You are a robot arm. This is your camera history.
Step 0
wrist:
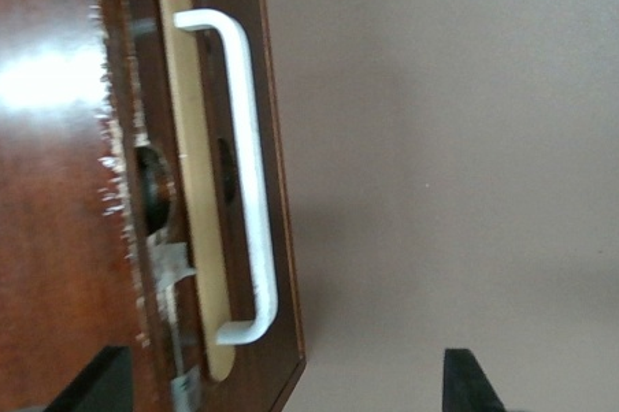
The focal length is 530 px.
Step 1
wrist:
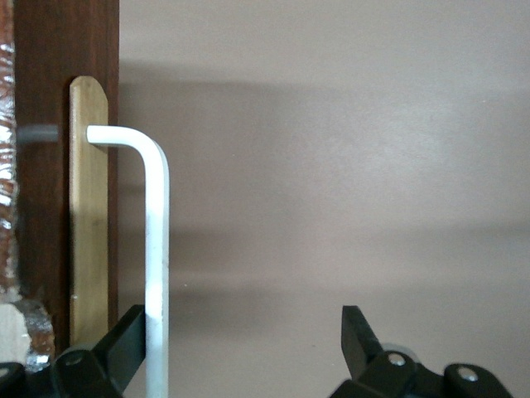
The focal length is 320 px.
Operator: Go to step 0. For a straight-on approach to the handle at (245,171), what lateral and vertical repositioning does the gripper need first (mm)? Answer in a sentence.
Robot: You'd go 25 mm to the left and 57 mm up.
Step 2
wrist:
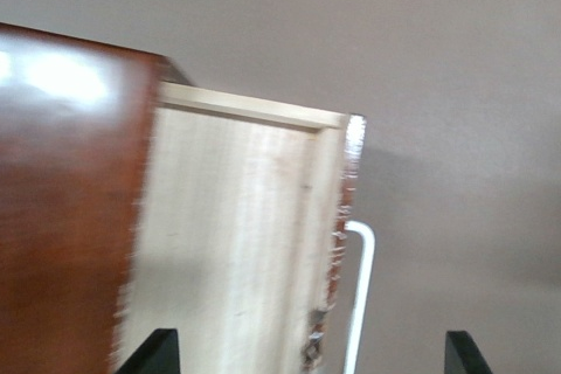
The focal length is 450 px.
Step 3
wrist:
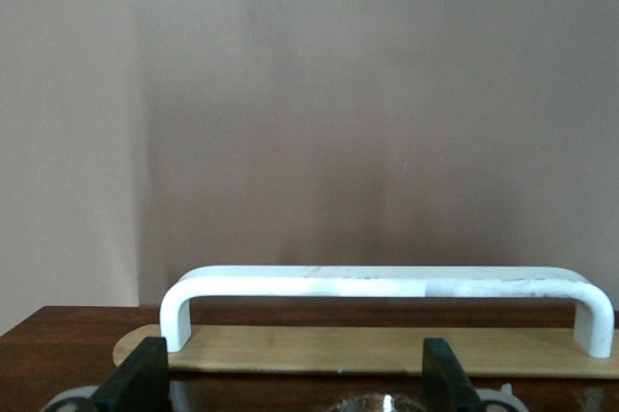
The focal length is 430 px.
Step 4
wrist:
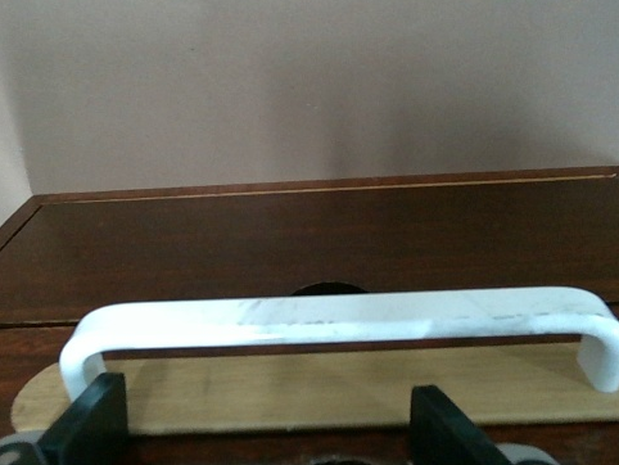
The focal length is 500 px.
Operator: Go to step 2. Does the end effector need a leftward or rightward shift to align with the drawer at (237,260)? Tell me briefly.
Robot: Looks like left.
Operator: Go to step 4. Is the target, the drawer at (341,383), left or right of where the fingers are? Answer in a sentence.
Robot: That's right.
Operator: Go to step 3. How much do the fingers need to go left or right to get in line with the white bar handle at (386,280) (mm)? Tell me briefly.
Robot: Around 36 mm to the right.
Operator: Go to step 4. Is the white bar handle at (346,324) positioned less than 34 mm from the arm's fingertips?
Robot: No.
